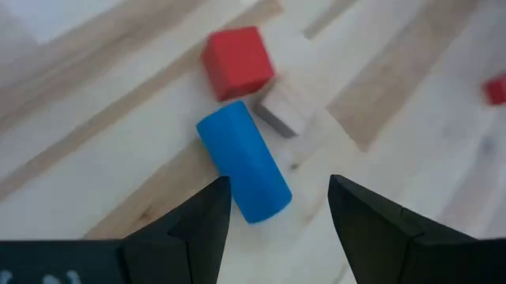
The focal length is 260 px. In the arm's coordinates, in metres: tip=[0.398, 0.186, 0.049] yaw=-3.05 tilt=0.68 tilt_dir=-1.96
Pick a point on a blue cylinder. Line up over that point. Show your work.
Blue cylinder: pixel (243, 160)
Spot straight below the gripper: (261, 191)
Error right in the image ≈ -0.011 m
Error up in the image ≈ 0.016 m
Image right, in the arm's axes = (cos(yaw), sin(yaw)) = (cos(-3.05), sin(-3.05)) = (-0.996, -0.091)
Image up, in the arm's axes = (-sin(yaw), cos(yaw)) = (0.091, -0.996)
Move = error right * image right + error up * image up = -0.011 * (-0.996, -0.091) + 0.016 * (0.091, -0.996) = (0.012, -0.015) m
Goal = tip + move = (0.398, 0.186) + (0.012, -0.015) = (0.410, 0.171) m
Distance to move = sqrt(0.012^2 + (-0.015)^2) = 0.019 m
Lined up before the move (within 0.02 m)? 0.019 < 0.02, so yes
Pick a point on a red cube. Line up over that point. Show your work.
Red cube: pixel (236, 60)
Spot straight below the gripper: (261, 191)
Error right in the image ≈ -0.017 m
Error up in the image ≈ 0.069 m
Image right, in the arm's axes = (cos(yaw), sin(yaw)) = (cos(-3.05), sin(-3.05)) = (-0.996, -0.091)
Image up, in the arm's axes = (-sin(yaw), cos(yaw)) = (0.091, -0.996)
Move = error right * image right + error up * image up = -0.017 * (-0.996, -0.091) + 0.069 * (0.091, -0.996) = (0.023, -0.067) m
Goal = tip + move = (0.398, 0.186) + (0.023, -0.067) = (0.421, 0.119) m
Distance to move = sqrt(0.023^2 + (-0.067)^2) = 0.071 m
Lined up before the move (within 0.02 m)? 0.071 >= 0.02, so no
